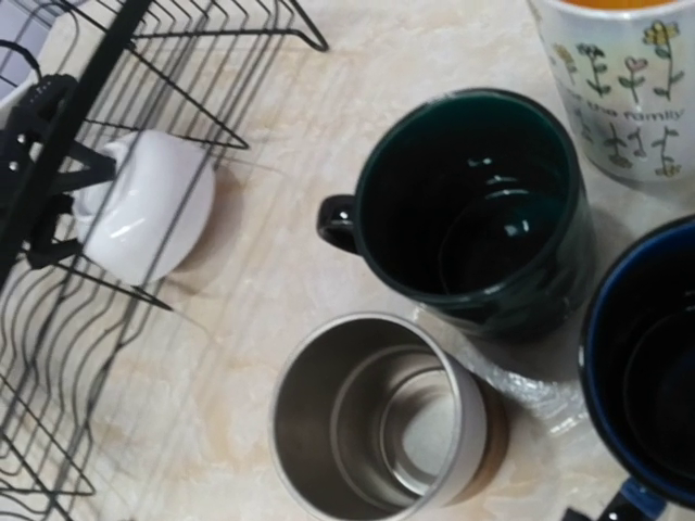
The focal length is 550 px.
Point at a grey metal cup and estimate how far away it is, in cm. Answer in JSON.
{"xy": [380, 422], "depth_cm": 26.8}
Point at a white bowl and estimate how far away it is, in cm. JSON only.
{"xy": [146, 206], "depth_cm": 34.3}
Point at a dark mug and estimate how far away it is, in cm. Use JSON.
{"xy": [467, 216], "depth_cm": 27.6}
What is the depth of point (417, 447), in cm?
26.0
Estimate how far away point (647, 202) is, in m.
0.242
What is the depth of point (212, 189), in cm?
37.1
